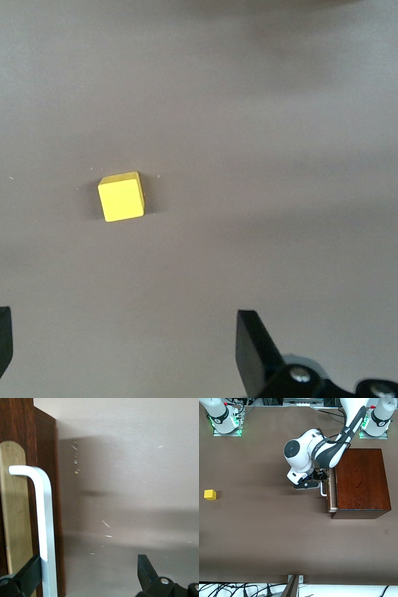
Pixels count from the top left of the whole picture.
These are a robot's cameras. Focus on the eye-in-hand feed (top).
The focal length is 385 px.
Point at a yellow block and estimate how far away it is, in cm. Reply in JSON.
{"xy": [122, 197], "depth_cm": 47.8}
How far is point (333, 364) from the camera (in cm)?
59.4
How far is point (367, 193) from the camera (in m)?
0.531
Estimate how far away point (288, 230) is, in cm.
54.2
